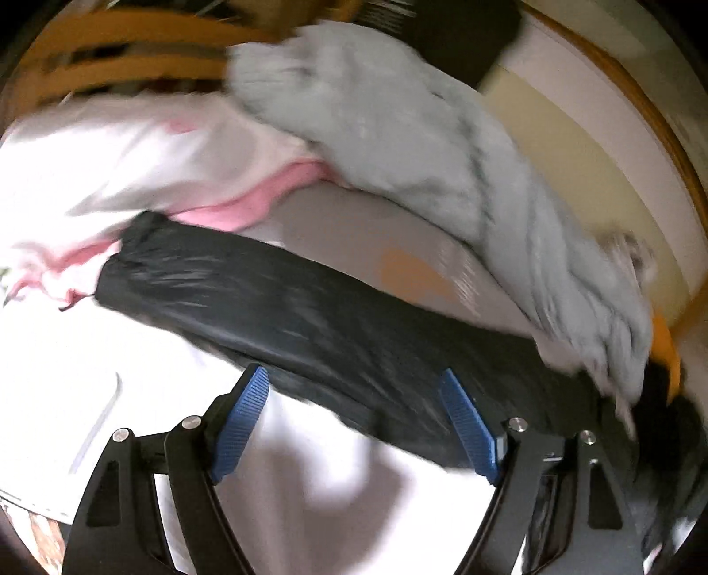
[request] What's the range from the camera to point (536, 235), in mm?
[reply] 423
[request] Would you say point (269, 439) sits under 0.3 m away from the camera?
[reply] Yep.
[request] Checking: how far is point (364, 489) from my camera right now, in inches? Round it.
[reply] 6
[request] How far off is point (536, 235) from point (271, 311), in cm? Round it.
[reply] 49
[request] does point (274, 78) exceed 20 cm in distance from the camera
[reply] Yep.
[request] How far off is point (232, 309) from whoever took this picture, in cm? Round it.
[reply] 17
